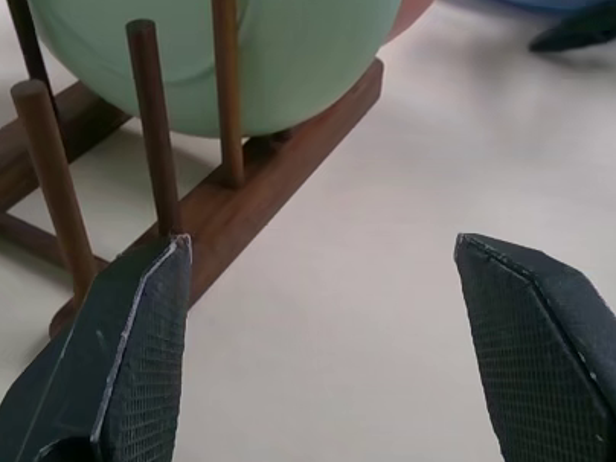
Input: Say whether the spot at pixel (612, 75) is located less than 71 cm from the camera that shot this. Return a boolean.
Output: true
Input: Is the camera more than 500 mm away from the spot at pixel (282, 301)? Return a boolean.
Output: false
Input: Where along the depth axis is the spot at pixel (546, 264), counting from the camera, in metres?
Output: Maybe 0.085 m.
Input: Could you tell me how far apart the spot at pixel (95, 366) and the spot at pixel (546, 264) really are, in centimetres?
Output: Around 6.0 cm, point to point.
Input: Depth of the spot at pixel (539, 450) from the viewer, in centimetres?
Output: Looks like 7.8 cm.
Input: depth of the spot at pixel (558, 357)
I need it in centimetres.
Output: 7.2 cm or so.
